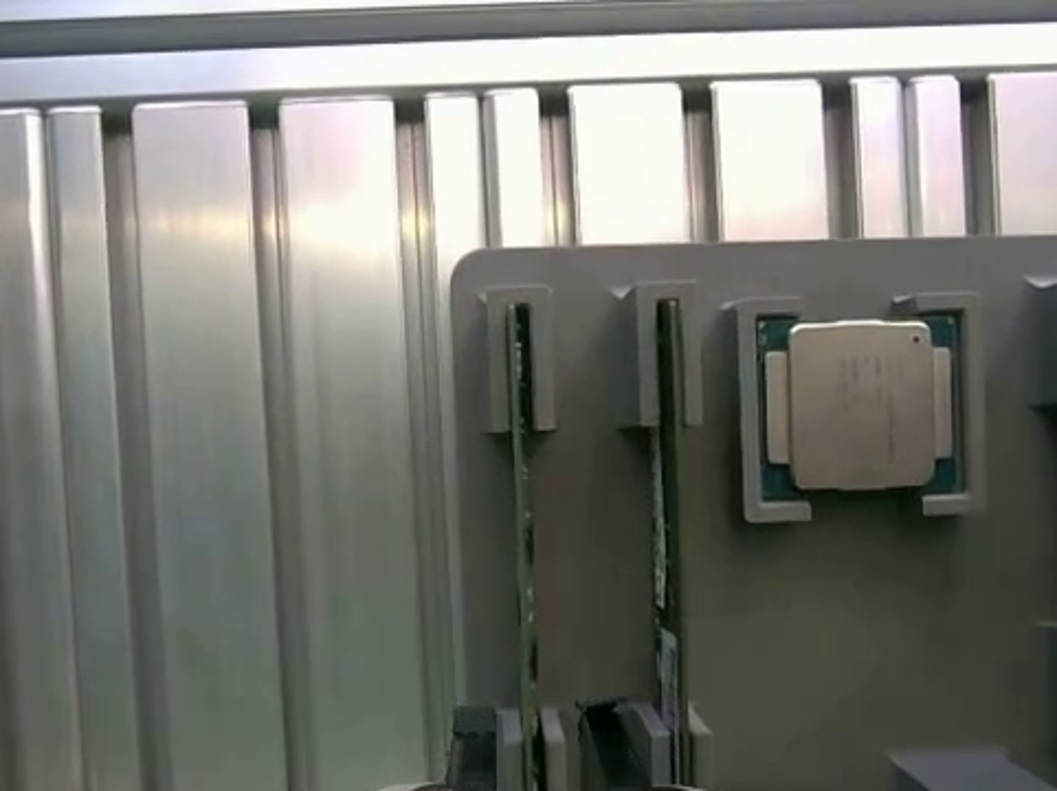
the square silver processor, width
4 cm
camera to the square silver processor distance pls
22 cm
